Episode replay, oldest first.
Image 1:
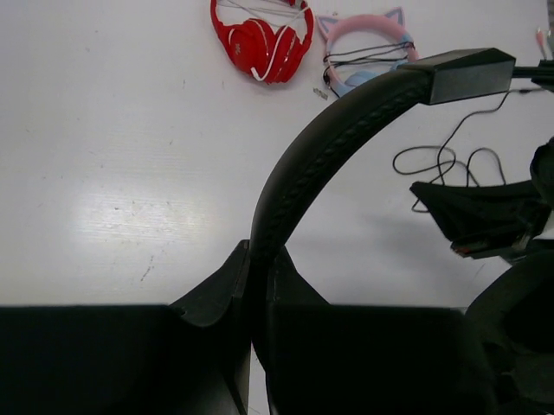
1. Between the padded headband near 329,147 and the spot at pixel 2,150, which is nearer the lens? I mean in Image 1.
padded headband near 329,147
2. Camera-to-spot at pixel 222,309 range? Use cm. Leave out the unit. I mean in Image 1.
7
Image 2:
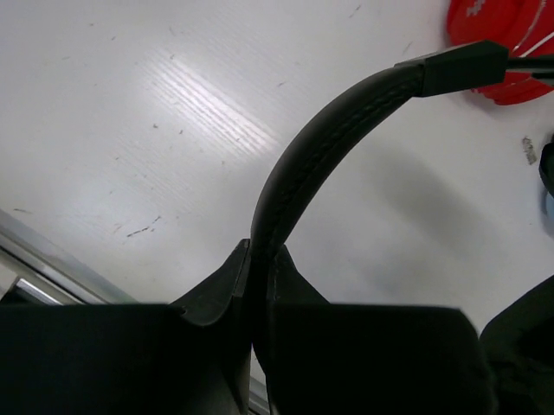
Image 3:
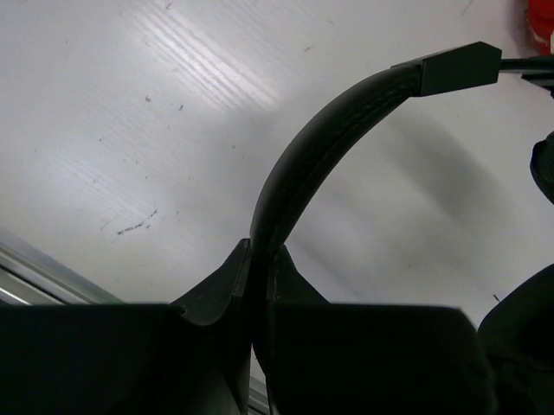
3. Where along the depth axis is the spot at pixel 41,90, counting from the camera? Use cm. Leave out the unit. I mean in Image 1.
51
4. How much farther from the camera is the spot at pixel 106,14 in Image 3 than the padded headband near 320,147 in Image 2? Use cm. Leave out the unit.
15
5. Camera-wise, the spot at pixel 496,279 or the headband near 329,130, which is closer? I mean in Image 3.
headband near 329,130
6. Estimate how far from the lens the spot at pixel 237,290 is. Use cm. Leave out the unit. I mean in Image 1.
9
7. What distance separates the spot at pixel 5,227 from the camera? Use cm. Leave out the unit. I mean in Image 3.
28
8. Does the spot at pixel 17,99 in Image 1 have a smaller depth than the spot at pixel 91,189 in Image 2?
No
